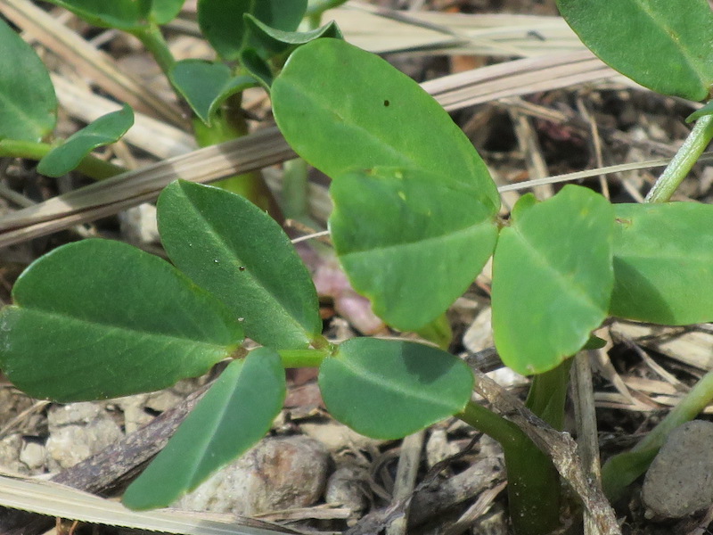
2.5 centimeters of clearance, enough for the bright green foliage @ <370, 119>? Yes
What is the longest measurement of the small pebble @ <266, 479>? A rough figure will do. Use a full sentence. Along its longest axis, the small pebble @ <266, 479> measures 2 centimeters.
